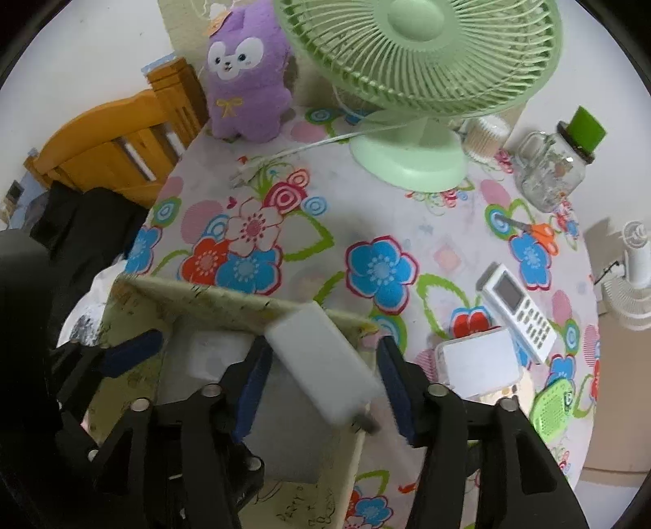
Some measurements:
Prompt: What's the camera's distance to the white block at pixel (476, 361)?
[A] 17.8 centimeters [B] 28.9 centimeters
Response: A

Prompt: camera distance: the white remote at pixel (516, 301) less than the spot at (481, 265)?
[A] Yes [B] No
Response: A

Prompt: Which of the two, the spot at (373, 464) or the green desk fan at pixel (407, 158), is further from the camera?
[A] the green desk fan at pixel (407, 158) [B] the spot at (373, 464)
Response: A

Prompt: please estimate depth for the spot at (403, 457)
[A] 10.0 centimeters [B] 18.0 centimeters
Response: B

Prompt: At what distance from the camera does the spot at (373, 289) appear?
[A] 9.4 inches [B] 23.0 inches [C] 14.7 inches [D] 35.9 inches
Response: A

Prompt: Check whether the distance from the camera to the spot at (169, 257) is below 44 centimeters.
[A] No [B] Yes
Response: B

